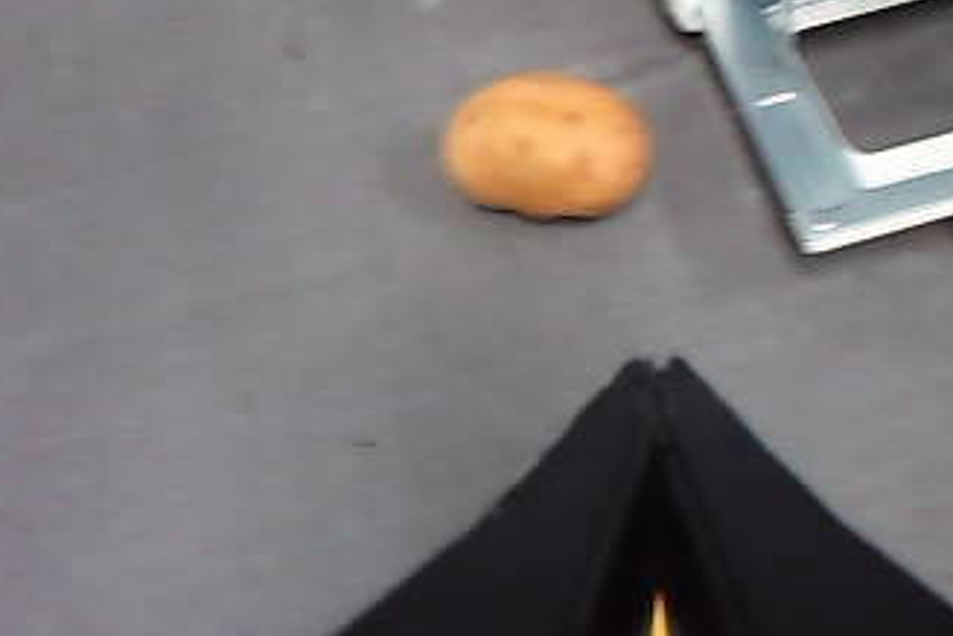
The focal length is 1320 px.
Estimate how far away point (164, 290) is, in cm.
59.3
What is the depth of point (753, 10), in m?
0.630
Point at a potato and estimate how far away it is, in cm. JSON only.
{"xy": [549, 150], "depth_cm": 56.8}
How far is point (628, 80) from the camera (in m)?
0.661
